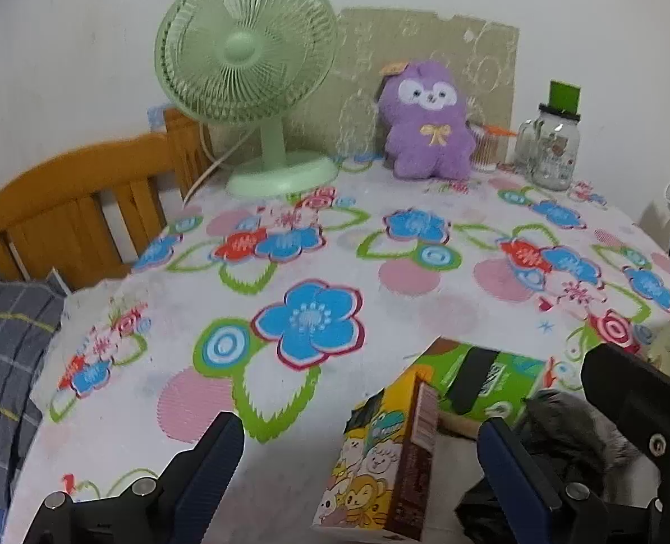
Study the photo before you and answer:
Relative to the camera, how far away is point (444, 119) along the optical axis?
1.517 feet

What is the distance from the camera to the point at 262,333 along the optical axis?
0.249 meters

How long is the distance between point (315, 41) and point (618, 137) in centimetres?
66.3

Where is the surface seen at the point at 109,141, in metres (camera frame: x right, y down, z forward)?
(-0.458, -0.283, 0.559)

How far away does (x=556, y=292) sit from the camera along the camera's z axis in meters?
0.266

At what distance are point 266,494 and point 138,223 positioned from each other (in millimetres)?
675

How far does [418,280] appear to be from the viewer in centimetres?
29.0

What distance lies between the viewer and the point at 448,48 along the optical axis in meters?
0.494

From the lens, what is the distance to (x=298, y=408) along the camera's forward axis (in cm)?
19.4

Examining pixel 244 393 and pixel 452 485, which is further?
pixel 244 393

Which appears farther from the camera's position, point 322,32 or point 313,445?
point 322,32

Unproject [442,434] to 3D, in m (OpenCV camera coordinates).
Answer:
(0.051, 0.077, 0.146)

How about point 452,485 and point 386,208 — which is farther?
point 386,208

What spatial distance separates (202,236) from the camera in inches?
15.36

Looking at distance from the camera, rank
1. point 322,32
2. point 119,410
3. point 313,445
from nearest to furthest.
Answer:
point 313,445 → point 119,410 → point 322,32

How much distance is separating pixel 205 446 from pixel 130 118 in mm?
698

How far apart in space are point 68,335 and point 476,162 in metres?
0.700

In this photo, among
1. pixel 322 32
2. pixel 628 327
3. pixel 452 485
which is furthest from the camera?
pixel 322 32

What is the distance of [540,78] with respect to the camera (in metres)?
0.499

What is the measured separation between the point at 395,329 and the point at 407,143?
33.3cm

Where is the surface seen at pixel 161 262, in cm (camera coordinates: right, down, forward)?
(-19.3, -1.7, 35.2)

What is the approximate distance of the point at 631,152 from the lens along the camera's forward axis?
0.541 meters

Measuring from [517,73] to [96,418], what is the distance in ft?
2.501
